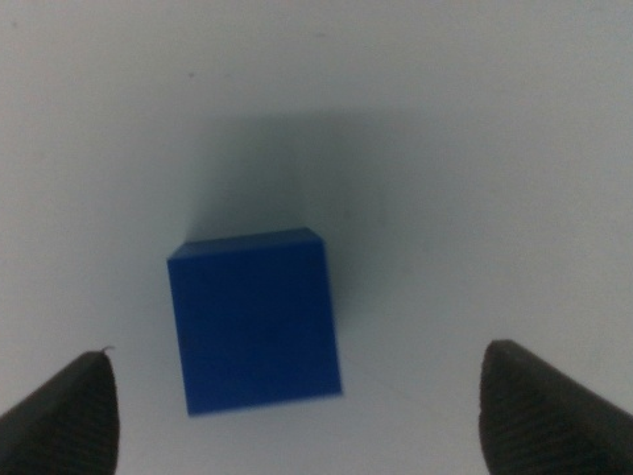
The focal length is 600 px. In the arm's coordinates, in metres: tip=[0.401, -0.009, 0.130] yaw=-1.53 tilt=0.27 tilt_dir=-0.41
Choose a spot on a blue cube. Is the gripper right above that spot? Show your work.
Blue cube: pixel (255, 321)
Spot straight below the gripper: (267, 316)
Error right in the picture ≈ -0.004 m
Error up in the picture ≈ -0.002 m
Picture right, in the arm's axes = (cos(yaw), sin(yaw)) = (cos(-1.53), sin(-1.53)) = (0.041, -0.999)
Picture up, in the arm's axes = (-sin(yaw), cos(yaw)) = (0.999, 0.041)
Move = error right * picture right + error up * picture up = -0.004 * (0.041, -0.999) + (-0.002) * (0.999, 0.041) = (-0.002, 0.004) m
New position = tip + move = (0.401, -0.009) + (-0.002, 0.004) = (0.399, -0.005) m
Distance to move = sqrt((-0.002)^2 + 0.004^2) = 0.004 m
Lined up (within 0.02 m)? 0.004 < 0.02, so yes
